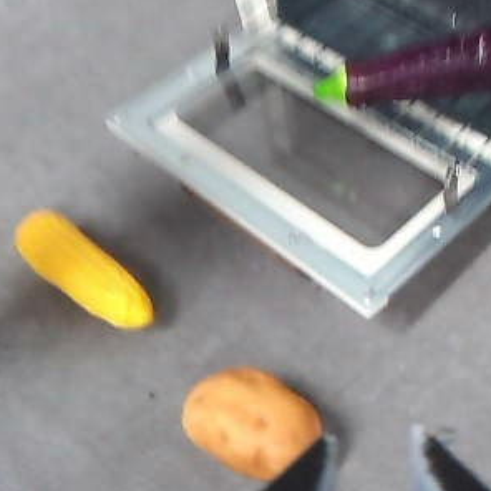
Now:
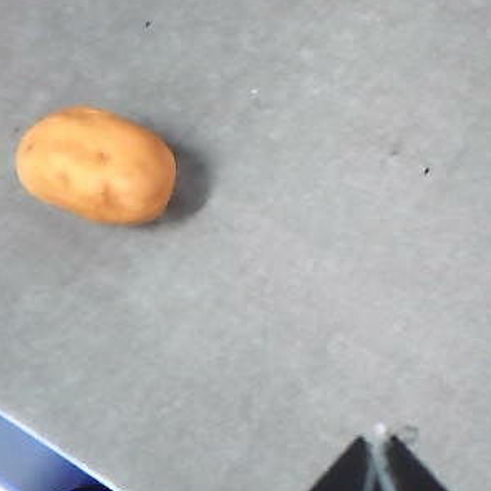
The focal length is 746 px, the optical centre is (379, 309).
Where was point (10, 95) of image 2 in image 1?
[188, 335]
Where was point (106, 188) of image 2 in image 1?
[259, 452]
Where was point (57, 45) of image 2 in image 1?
[236, 297]
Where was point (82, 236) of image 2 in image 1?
[222, 480]
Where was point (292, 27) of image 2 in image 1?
[445, 311]
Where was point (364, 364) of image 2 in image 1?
out of view
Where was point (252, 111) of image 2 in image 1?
[397, 385]
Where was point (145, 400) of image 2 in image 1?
out of view
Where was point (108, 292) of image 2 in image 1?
out of view
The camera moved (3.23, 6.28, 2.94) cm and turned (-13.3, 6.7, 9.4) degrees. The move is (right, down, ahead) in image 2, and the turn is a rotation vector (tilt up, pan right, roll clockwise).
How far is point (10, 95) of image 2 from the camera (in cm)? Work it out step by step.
Match in image 1: (188, 335)
Lens distortion: small
Corrected for the turn = (188, 335) rotated by (13.3, -6.7, -9.4) degrees = (81, 199)
Shift in y = 199 - 95 = 104 px
Pixels from centre = 199 - 309 = -110 px
Depth = (focal length × move down - pixels from centre × move ahead) / shift = (746 × 6.28 - (-110) × 2.94) / 104 = (4684.88 - (-323.4)) / 104 = 5008.28 / 104 = 48.2 cm
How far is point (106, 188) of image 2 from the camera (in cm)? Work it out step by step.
Match in image 1: (259, 452)
Lens distortion: small
Corrected for the turn = (259, 452) rotated by (13.3, -6.7, -9.4) degrees = (182, 304)
Shift in y = 304 - 188 = 116 px
Pixels from centre = 304 - 309 = -5 px
Depth = (focal length × move down - pixels from centre × move ahead) / shift = (746 × 6.28 - (-5) × 2.94) / 116 = (4684.88 - (-14.7)) / 116 = 4699.58 / 116 = 40.5 cm
